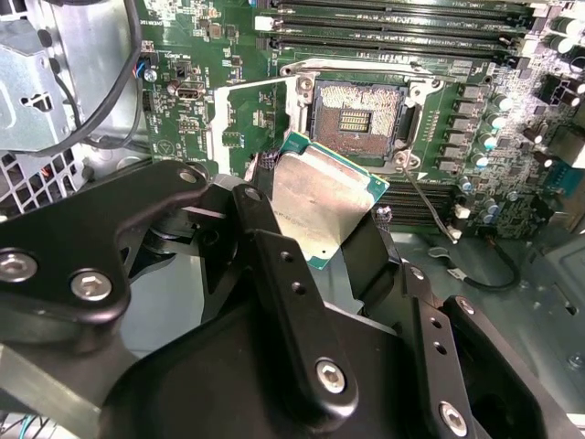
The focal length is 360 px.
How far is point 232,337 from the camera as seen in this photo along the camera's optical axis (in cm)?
7.2

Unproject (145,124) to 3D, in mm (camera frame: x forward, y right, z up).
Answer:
(251, -101, 64)

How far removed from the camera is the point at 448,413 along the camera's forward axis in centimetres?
6.9

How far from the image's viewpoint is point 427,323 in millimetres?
93

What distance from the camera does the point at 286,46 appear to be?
21.7 cm

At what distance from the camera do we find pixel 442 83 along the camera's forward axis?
0.228 metres

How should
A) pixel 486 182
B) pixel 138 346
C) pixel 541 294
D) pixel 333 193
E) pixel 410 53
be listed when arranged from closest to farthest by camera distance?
pixel 333 193 < pixel 138 346 < pixel 410 53 < pixel 541 294 < pixel 486 182

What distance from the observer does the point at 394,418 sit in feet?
0.231

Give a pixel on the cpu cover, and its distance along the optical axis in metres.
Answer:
(218,128), 0.251 metres

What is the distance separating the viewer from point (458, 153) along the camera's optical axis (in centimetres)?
24.9

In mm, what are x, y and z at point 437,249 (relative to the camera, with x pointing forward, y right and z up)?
(285, 115, -26)

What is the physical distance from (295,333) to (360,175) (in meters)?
0.089

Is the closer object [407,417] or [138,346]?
[407,417]

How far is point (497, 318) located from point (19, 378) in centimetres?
25.4

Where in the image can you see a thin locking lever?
[433, 211]

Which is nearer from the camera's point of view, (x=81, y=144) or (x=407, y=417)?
(x=407, y=417)

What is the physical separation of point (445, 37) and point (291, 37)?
9.1 cm

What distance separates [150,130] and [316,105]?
118 mm

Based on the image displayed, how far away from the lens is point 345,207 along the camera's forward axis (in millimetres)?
148
